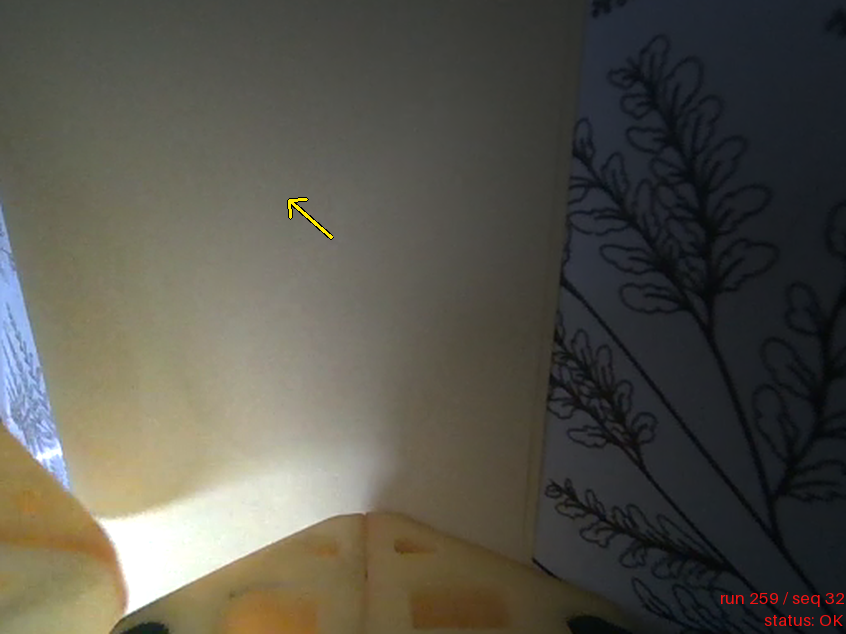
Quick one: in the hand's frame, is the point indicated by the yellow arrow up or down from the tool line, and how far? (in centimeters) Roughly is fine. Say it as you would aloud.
Up by five centimetres
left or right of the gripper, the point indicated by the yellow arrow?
Left
